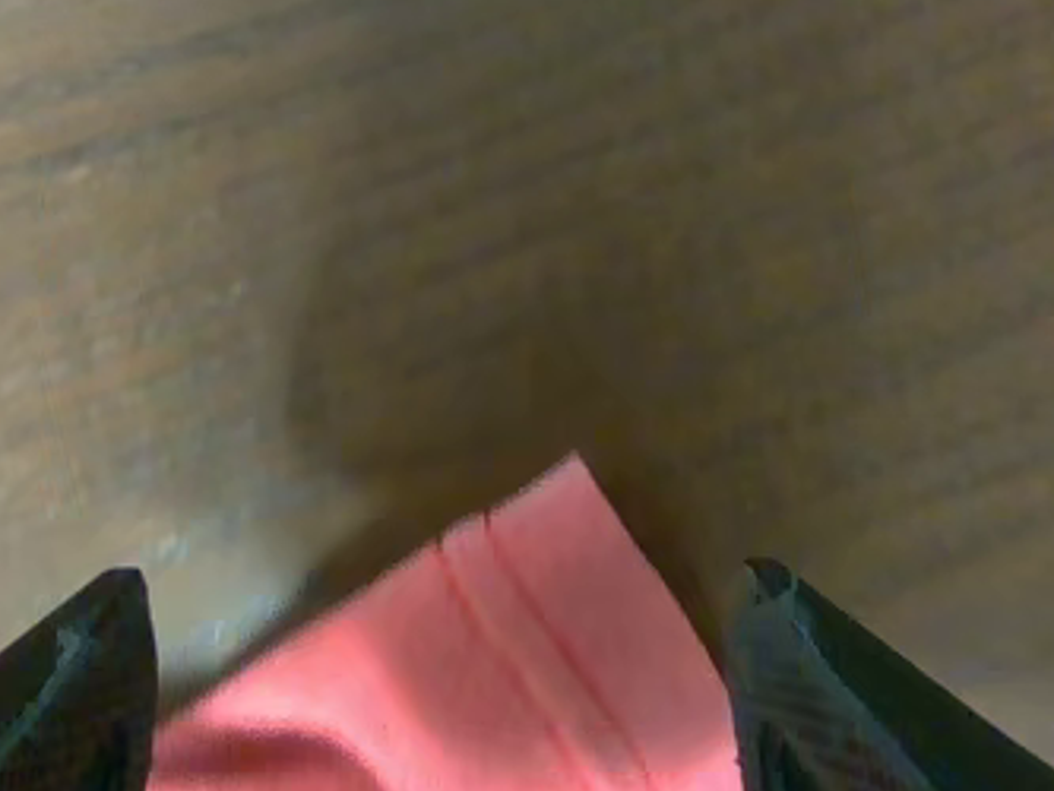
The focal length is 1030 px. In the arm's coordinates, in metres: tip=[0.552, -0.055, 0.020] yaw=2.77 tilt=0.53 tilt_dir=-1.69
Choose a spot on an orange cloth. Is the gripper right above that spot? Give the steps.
Orange cloth: pixel (489, 710)
Going straight down, the gripper lands at: (467, 585)
Gap right in the picture ~ 0.002 m
Gap up in the picture ~ -0.014 m
Picture right, in the arm's axes = (cos(yaw), sin(yaw)) = (cos(2.77), sin(2.77)) = (-0.932, 0.363)
Picture up, in the arm's axes = (-sin(yaw), cos(yaw)) = (-0.363, -0.932)
Move = gap right * picture right + gap up * picture up = 0.002 * (-0.932, 0.363) + (-0.014) * (-0.363, -0.932) = (0.003, 0.014) m
Target = tip + move = (0.552, -0.055) + (0.003, 0.014) = (0.555, -0.041) m
Distance to move = sqrt(0.003**2 + 0.014**2) = 0.014 m
Lined up (within 0.02 m)? 0.014 < 0.02, so yes
